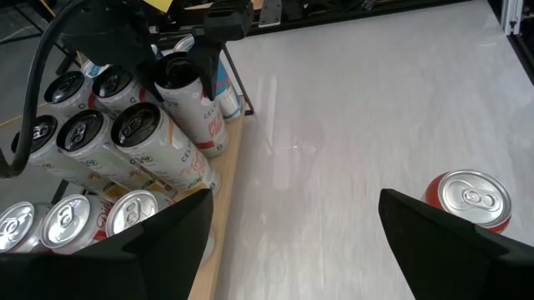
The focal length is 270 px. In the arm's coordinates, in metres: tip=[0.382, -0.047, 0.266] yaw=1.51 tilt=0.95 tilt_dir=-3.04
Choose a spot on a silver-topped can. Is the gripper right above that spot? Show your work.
Silver-topped can: pixel (22, 217)
Spot straight below the gripper: (327, 288)
Error right in the picture ~ -0.306 m
Error up in the picture ~ 0.057 m
Picture right, in the arm's axes = (cos(yaw), sin(yaw)) = (cos(1.51), sin(1.51)) = (0.061, 0.998)
Picture up, in the arm's axes = (-sin(yaw), cos(yaw)) = (-0.998, 0.061)
Move = error right * picture right + error up * picture up = -0.306 * (0.061, 0.998) + 0.057 * (-0.998, 0.061) = (-0.076, -0.302) m
Goal = tip + move = (0.382, -0.047) + (-0.076, -0.302) = (0.306, -0.349) m
Length of the move = sqrt((-0.076)**2 + (-0.302)**2) = 0.311 m
Lined up (within 0.02 m)? 0.311 >= 0.02, so no
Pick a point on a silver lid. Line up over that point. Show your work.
Silver lid: pixel (473, 194)
Spot straight below the gripper: (327, 288)
Error right in the picture ~ 0.138 m
Error up in the picture ~ 0.054 m
Picture right, in the arm's axes = (cos(yaw), sin(yaw)) = (cos(1.51), sin(1.51)) = (0.061, 0.998)
Picture up, in the arm's axes = (-sin(yaw), cos(yaw)) = (-0.998, 0.061)
Move = error right * picture right + error up * picture up = 0.138 * (0.061, 0.998) + 0.054 * (-0.998, 0.061) = (-0.045, 0.141) m
Goal = tip + move = (0.382, -0.047) + (-0.045, 0.141) = (0.337, 0.094) m
Length of the move = sqrt((-0.045)**2 + 0.141**2) = 0.148 m
Lined up to begin with (within 0.02 m)? 0.148 >= 0.02, so no
